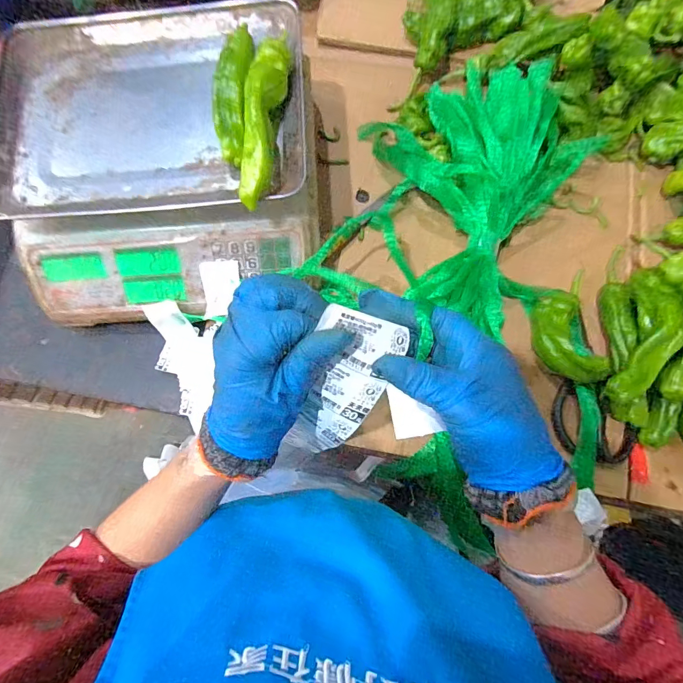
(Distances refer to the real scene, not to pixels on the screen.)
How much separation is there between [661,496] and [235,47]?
651 millimetres

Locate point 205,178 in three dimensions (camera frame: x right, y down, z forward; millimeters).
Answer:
(-139, -163, 389)

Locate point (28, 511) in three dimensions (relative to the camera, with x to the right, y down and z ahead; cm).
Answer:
(-107.4, 58.2, 122.7)

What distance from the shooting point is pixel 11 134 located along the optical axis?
38.9 centimetres

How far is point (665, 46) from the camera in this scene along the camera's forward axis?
1.669 ft

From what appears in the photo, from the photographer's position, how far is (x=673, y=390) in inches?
16.64

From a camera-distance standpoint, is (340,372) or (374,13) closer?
(340,372)

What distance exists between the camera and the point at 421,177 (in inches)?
18.63

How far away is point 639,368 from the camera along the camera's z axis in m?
0.42

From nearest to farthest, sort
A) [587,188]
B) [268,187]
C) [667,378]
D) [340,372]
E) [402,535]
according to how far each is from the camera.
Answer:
[340,372] < [402,535] < [268,187] < [667,378] < [587,188]

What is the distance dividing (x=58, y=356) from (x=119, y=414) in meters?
0.89

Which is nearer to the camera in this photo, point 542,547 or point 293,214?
point 542,547

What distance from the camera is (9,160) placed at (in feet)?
1.25

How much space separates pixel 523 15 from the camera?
1.785 feet

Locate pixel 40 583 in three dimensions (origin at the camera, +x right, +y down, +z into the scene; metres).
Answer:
(-0.193, 0.155, 0.229)

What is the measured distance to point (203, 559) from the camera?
0.24 meters

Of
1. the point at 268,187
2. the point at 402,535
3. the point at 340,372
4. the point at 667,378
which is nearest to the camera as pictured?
the point at 340,372

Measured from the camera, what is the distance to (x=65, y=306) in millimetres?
426

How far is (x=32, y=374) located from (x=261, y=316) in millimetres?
391

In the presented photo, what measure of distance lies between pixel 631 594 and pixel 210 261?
0.44 meters

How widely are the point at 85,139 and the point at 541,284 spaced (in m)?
0.54

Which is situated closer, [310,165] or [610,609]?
[610,609]

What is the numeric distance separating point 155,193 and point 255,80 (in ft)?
0.47
